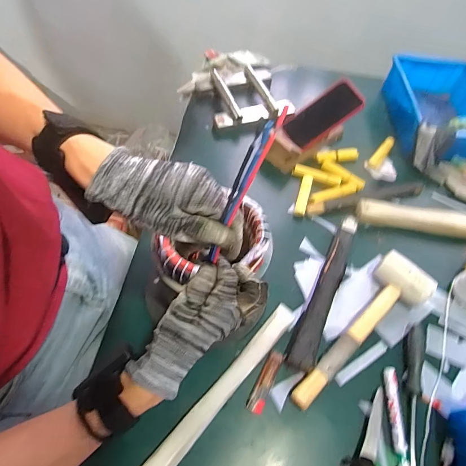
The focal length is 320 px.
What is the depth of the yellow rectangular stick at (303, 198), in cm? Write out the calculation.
Edge pixels: (308, 175), (297, 216)
Actual size across the line of sight ≈ 8.6 cm
Size in pixels = √((308 - 297)² + (216 - 175)²) = 42 px
Distance from the camera = focal length · actual size / size in pixels = 320 · 8.6 / 42 = 65.5 cm
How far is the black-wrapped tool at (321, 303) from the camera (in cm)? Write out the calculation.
Edge pixels: (348, 216), (297, 370)
Actual size across the line of sight ≈ 27.2 cm
Size in pixels = √((348 - 297)² + (370 - 216)²) = 162 px
Distance from the camera = focal length · actual size / size in pixels = 320 · 27.2 / 162 = 53.7 cm
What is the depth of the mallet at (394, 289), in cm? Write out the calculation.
Edge pixels: (290, 398), (420, 268)
Actual size across the line of sight ≈ 28.6 cm
Size in pixels = √((420 - 290)² + (398 - 268)²) = 184 px
Distance from the camera = focal length · actual size / size in pixels = 320 · 28.6 / 184 = 49.7 cm
